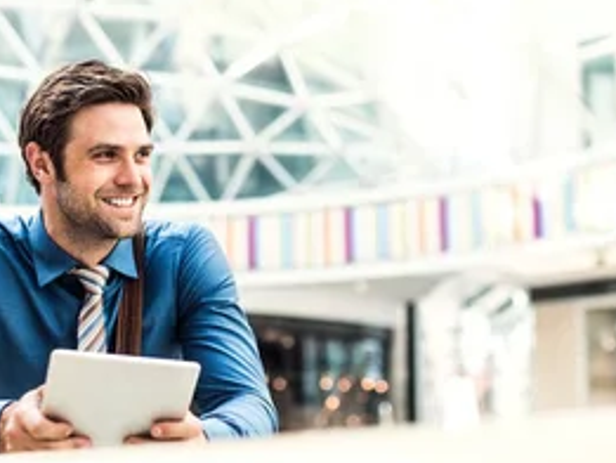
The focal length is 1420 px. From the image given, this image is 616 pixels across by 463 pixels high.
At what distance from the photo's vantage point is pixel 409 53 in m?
28.1

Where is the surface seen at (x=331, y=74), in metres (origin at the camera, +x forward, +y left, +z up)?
(29.98, -0.50, 3.31)

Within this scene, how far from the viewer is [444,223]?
81.9 ft

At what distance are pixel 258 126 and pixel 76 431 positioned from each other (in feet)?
93.0

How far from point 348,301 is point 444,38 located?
5.43m

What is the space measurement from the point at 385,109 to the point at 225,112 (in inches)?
146

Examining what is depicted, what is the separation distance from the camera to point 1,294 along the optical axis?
335 cm

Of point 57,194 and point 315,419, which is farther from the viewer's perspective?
point 315,419

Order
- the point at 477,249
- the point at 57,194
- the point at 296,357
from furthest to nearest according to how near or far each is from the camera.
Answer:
the point at 296,357 > the point at 477,249 > the point at 57,194

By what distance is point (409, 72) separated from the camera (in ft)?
93.9

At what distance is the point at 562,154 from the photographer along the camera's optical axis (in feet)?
79.3

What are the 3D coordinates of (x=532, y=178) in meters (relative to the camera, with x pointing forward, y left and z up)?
(23.32, -3.66, 0.87)

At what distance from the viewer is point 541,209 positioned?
23190 millimetres

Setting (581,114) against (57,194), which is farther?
(581,114)

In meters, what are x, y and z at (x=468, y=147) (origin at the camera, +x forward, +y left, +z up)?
(27.05, -3.04, 1.59)

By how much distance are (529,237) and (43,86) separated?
20.2m

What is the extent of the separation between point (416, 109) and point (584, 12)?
4661mm

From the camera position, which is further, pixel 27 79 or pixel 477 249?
pixel 27 79

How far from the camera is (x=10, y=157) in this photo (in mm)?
30885

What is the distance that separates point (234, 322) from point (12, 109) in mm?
28720

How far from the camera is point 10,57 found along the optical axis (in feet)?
99.2

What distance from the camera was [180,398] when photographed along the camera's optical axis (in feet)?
9.21

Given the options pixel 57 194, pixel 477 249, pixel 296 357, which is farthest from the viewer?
pixel 296 357
